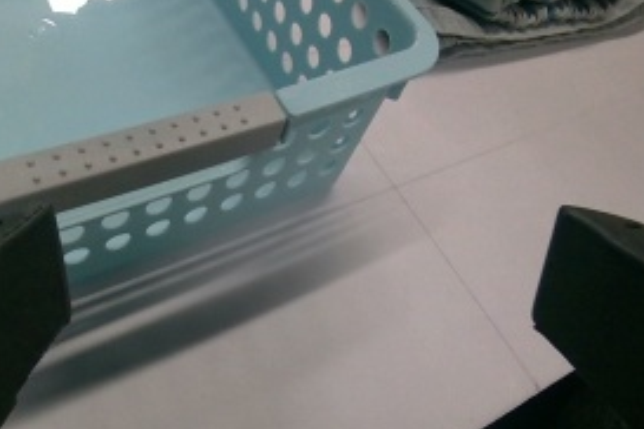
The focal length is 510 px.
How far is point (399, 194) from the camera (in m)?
0.240
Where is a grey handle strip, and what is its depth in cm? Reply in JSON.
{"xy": [130, 156], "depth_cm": 12.5}
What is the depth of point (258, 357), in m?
0.193
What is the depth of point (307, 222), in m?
0.224
